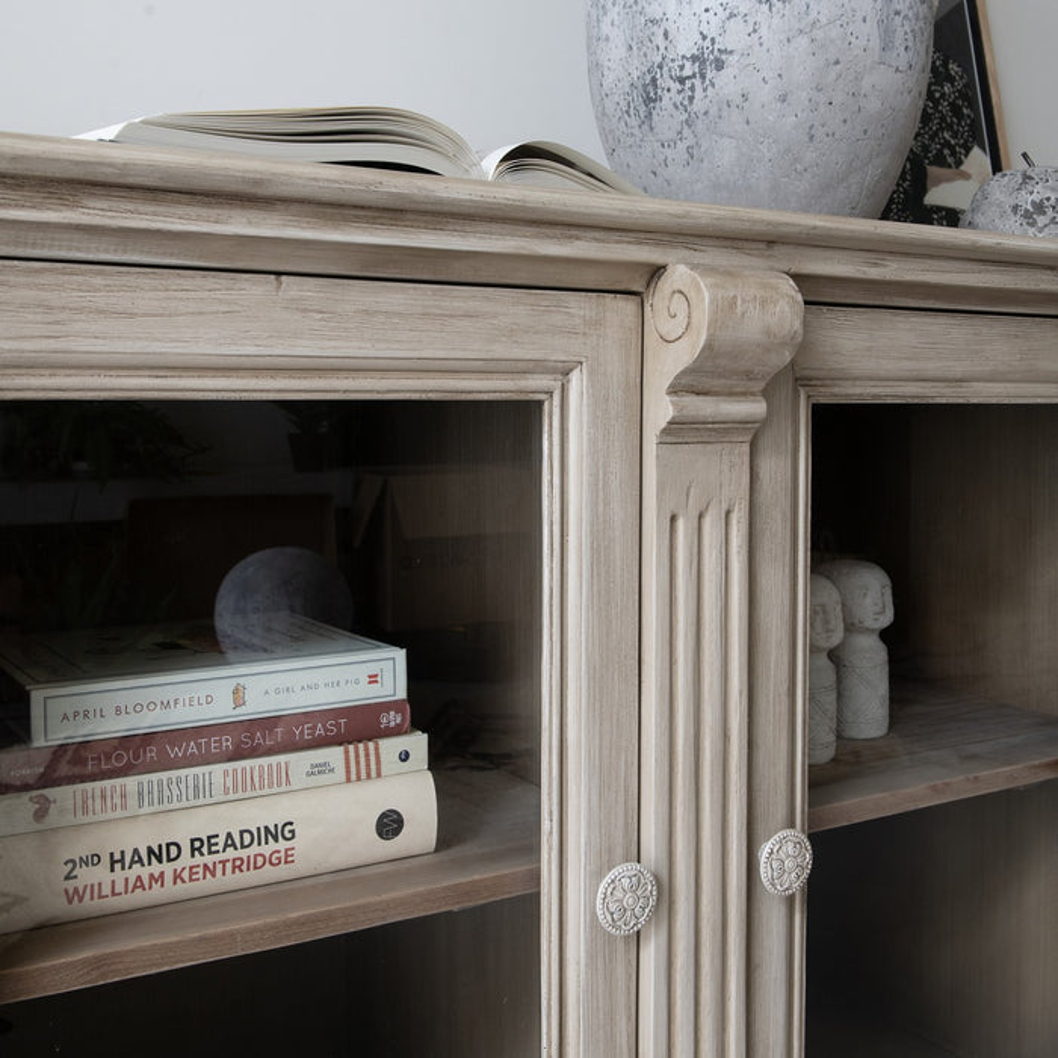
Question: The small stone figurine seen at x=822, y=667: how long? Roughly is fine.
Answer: ~123mm.

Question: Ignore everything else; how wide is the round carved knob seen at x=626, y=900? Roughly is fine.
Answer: ~43mm.

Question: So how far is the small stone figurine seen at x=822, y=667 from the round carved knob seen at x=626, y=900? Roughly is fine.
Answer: ~227mm.

